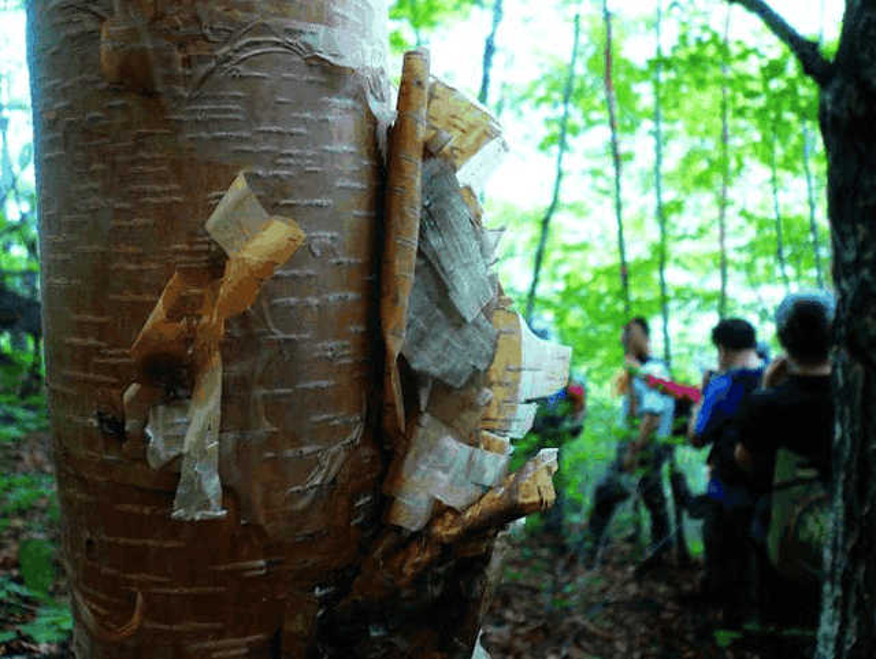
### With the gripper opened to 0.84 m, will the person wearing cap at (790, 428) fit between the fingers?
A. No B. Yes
B

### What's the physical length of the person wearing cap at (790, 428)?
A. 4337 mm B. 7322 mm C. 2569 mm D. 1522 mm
D

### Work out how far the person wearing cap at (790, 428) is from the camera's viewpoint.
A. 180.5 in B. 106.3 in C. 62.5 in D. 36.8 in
A

